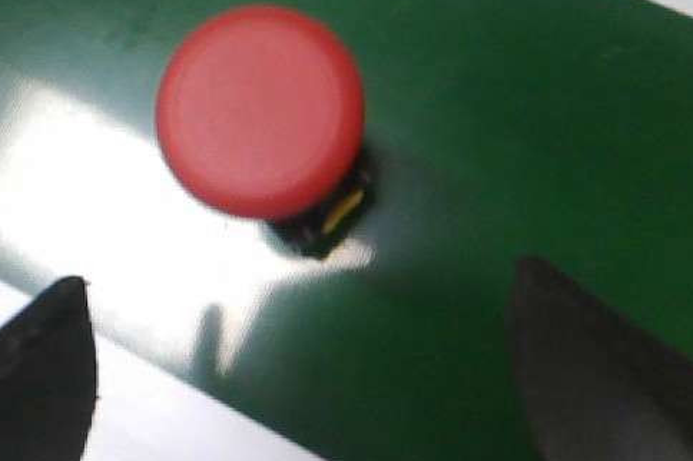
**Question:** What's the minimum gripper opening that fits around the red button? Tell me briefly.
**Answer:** It measures about 1.4 in.

